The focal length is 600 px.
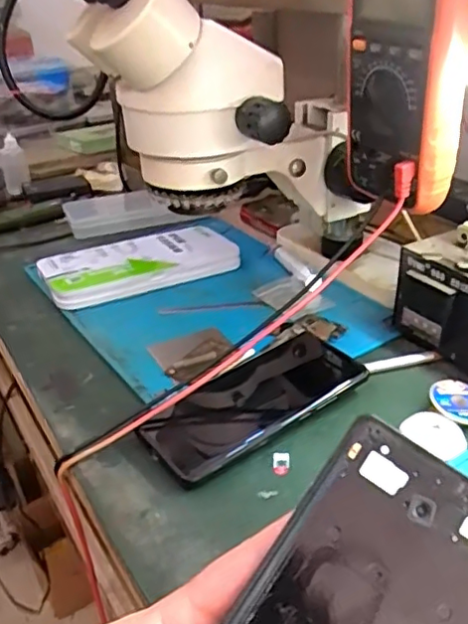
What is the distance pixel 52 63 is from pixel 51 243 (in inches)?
20.60

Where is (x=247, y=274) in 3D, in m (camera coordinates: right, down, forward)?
(0.016, -0.040, 0.642)

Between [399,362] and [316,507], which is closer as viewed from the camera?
[316,507]

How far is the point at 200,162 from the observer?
1.559 feet

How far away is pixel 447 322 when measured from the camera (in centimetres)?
45.4

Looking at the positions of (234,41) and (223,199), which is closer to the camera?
(234,41)

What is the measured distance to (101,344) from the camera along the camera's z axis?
53.2 centimetres

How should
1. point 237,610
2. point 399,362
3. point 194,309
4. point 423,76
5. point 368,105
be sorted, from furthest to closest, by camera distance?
point 194,309
point 399,362
point 368,105
point 423,76
point 237,610

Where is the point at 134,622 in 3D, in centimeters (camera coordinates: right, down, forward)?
(-3.4, 10.8, 20.7)

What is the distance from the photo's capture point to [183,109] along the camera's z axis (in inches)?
17.60

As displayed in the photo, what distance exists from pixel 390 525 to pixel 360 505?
12 millimetres

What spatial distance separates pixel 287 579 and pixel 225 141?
342mm

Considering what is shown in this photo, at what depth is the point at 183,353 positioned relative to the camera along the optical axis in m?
0.506

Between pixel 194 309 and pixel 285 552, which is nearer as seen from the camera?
pixel 285 552

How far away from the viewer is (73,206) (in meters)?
0.812

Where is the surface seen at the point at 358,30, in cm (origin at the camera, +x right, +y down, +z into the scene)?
(8.3, -18.8, 40.0)

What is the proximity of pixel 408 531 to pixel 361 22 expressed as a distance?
13.09 inches

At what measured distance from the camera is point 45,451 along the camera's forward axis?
655 millimetres

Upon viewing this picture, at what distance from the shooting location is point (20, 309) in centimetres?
61.6

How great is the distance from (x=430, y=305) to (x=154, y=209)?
0.413 meters

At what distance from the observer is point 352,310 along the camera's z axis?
563 millimetres

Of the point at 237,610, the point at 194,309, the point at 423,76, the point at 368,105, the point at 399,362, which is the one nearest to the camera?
the point at 237,610

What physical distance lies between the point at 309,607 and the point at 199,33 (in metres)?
0.364
